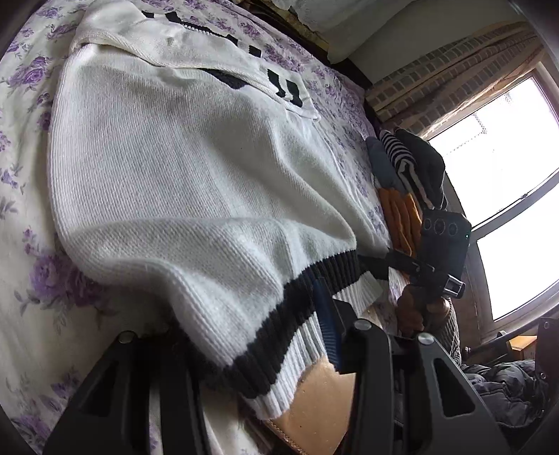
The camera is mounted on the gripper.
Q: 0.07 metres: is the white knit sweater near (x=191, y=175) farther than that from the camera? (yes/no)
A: yes
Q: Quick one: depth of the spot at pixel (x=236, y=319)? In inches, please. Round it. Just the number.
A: 3
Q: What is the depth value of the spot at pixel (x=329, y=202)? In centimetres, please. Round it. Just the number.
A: 20
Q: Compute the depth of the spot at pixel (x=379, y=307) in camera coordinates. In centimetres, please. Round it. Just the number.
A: 22
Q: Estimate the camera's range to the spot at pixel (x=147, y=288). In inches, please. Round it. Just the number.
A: 3
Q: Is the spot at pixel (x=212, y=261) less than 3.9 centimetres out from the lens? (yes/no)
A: no
